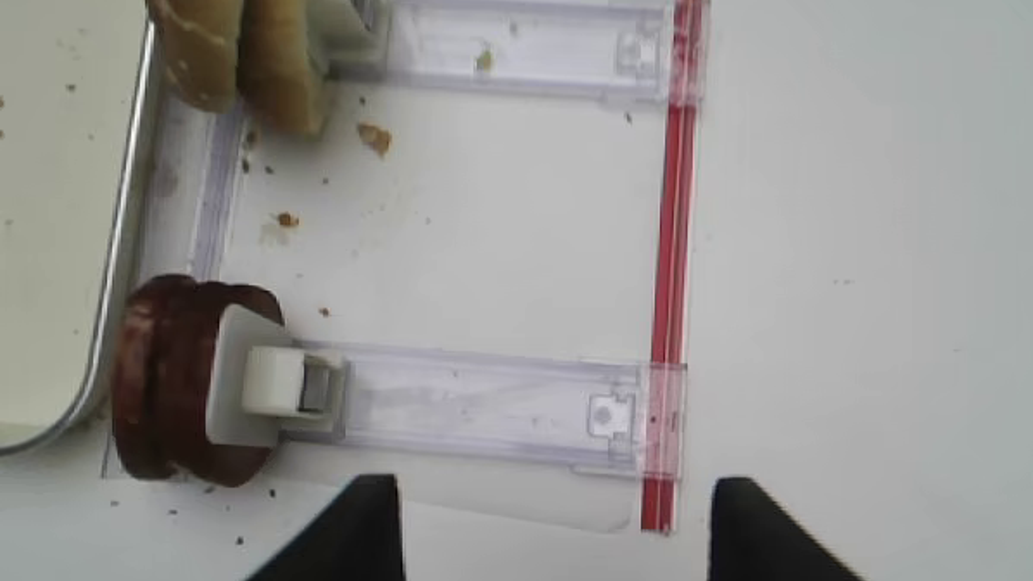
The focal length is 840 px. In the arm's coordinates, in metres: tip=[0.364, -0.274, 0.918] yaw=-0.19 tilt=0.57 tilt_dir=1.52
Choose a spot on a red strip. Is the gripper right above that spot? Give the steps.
Red strip: pixel (659, 500)
Going straight down, the gripper lands at: (595, 500)
Offset right in the image ≈ 0.021 m
Offset up in the image ≈ 0.000 m
Image right, in the arm's axes = (cos(yaw), sin(yaw)) = (cos(-0.19), sin(-0.19)) = (0.982, -0.189)
Image up, in the arm's axes = (-sin(yaw), cos(yaw)) = (0.189, 0.982)
Move = offset right × image right + offset up × image up = 0.021 × (0.982, -0.189) + 0.000 × (0.189, 0.982) = (0.021, -0.004) m
New position = tip + move = (0.364, -0.274) + (0.021, -0.004) = (0.385, -0.278) m
Length of the move = √(0.021² + (-0.004)²) = 0.021 m
Lined up (within 0.02 m)? 0.021 ≥ 0.02, so no
